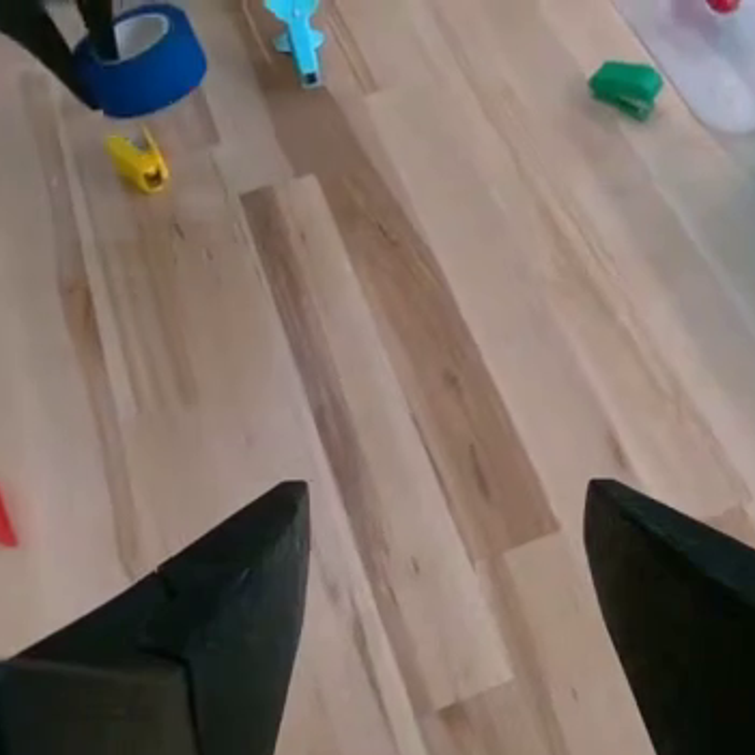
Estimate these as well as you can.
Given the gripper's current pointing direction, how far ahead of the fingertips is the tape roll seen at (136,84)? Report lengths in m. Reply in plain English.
Projected onto the approach axis, the distance from the fingertips to the tape roll seen at (136,84) comes to 0.26m.
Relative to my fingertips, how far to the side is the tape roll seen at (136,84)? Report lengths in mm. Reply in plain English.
To be in line with the tape roll seen at (136,84), the fingertips should slide 133mm to the left.
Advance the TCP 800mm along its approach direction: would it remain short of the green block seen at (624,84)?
no
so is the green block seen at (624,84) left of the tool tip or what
no
